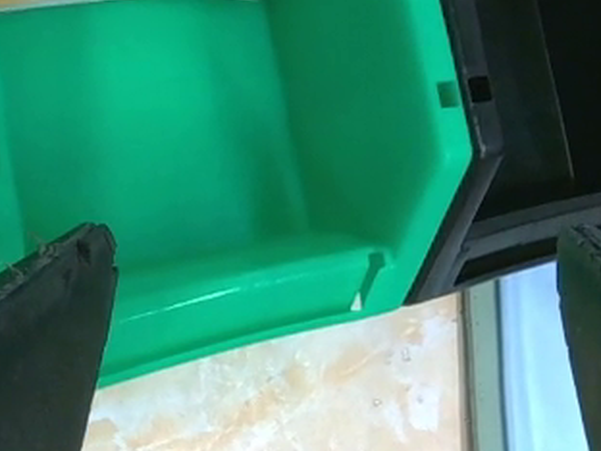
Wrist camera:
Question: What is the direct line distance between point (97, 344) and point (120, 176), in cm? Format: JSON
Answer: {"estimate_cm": 11.3}

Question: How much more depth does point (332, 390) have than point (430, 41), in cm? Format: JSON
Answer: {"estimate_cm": 6.9}

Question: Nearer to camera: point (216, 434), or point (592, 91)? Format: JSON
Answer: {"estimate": "point (216, 434)"}

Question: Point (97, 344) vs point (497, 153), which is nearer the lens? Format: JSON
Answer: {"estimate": "point (97, 344)"}

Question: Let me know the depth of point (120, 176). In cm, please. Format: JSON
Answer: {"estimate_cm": 24.7}

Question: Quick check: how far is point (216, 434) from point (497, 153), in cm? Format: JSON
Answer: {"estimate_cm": 12.0}

